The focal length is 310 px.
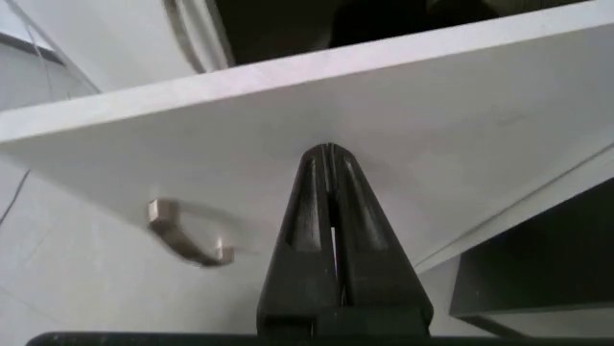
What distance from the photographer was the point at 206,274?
86.4cm

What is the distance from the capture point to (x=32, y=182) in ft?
3.47

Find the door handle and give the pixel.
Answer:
(187,234)

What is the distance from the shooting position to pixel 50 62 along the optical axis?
37.43 inches

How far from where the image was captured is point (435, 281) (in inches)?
34.41
